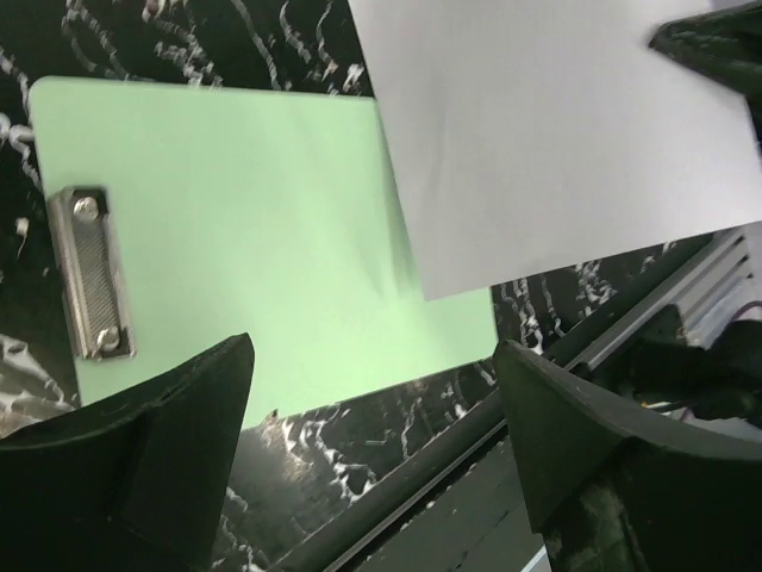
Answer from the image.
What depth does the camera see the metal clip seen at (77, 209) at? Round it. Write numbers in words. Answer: ten inches
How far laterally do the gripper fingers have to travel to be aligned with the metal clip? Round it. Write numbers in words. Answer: seven inches left
